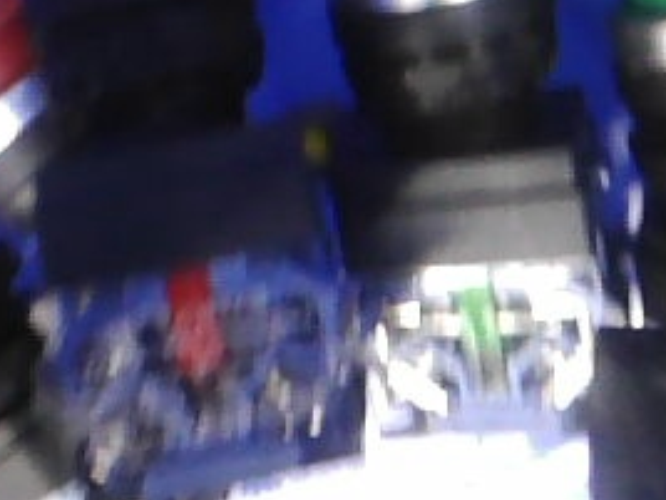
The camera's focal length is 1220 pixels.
- Report the depth value at the spot at (493, 195). Answer in inches. Round it.
- 6 in
- Quick one: depth of the spot at (535, 138)?
a. 6 in b. 1 in c. 3 in d. 12 in
- a.
- How far away does the spot at (547, 38) sit from the point where this was shot?
a. 6 in b. 8 in
- a.
- What's the distance to the spot at (75, 180) from the camera position?
a. 4 in b. 3 in c. 6 in
- c.
- What's the camera depth reading for the spot at (463, 120)?
a. 2 in b. 6 in c. 3 in d. 1 in
- b.
- does the spot at (155, 416) sit further than 3 in away from the lens
a. Yes b. No
- a.
- What is the Euclidean distance between the spot at (155, 416) and the spot at (493, 195)?
a. 2 in b. 1 in
- a.
- I want to know how far the spot at (351, 347) is from the camera.
a. 3 in b. 1 in c. 12 in d. 6 in
- d.
